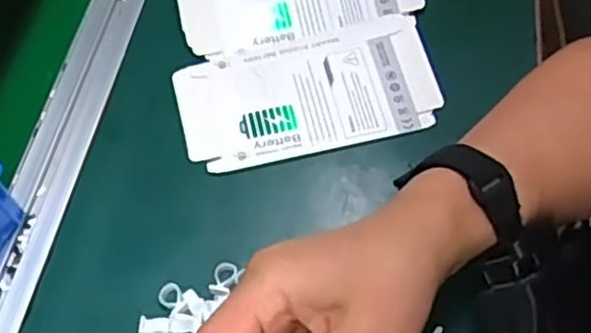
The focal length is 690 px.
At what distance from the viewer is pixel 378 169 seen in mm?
443

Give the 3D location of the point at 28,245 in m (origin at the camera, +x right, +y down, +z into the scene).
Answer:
(-0.166, 0.048, 0.439)

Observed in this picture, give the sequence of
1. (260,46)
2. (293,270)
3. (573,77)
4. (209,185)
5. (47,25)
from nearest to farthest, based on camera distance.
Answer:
(293,270)
(573,77)
(209,185)
(260,46)
(47,25)

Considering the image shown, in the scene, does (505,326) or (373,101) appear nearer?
(505,326)

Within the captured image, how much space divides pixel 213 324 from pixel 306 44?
0.813 feet

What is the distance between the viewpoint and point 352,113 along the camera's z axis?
0.46m

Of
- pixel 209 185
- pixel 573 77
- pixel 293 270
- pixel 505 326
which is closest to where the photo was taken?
pixel 293 270

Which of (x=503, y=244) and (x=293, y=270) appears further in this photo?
(x=503, y=244)

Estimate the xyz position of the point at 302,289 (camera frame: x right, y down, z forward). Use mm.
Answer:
(3, 50, 292)

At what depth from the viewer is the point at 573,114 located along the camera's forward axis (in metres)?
0.37

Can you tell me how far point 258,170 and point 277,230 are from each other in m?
0.04

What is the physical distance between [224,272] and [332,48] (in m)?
0.17

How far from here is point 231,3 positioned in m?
0.49

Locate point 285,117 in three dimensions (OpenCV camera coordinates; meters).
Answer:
(-0.006, -0.033, 0.462)

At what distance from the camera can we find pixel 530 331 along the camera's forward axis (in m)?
0.32

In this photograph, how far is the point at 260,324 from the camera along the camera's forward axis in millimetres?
290

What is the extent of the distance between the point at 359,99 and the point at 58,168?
206 millimetres

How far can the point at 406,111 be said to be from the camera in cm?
45.9

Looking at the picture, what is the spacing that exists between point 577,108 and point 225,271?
0.722ft

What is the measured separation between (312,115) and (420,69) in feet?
0.27

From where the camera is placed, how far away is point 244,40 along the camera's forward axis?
0.49m

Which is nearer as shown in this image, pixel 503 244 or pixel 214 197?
pixel 503 244

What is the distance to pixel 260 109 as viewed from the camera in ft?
1.53
